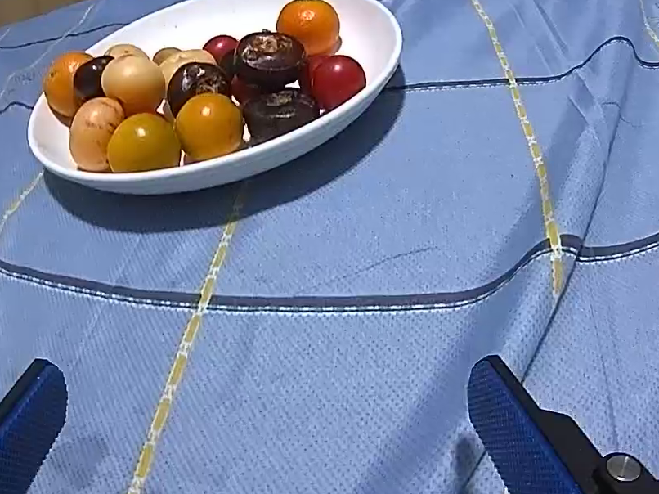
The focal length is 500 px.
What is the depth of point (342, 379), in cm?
18.3
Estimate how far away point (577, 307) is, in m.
0.175
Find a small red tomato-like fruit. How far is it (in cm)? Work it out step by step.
Pixel: (336, 78)
Opposite edges: (310, 93), (358, 63)
Size in the image = sqrt((358 - 310)**2 + (93 - 63)**2) = 57 px
Real size ~ 3.3 cm
Distance = focal length * real size / size in the image = 500 * 3.3 / 57 = 28.9 cm
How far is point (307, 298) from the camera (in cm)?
21.2
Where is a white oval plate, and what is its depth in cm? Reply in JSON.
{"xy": [368, 27], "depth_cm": 32.8}
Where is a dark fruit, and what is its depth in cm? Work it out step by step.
Pixel: (281, 112)
Opposite edges: (246, 123), (315, 100)
Size in the image = sqrt((315 - 246)**2 + (123 - 100)**2) = 73 px
Real size ~ 4.0 cm
Distance = focal length * real size / size in the image = 500 * 4.0 / 73 = 27.4 cm
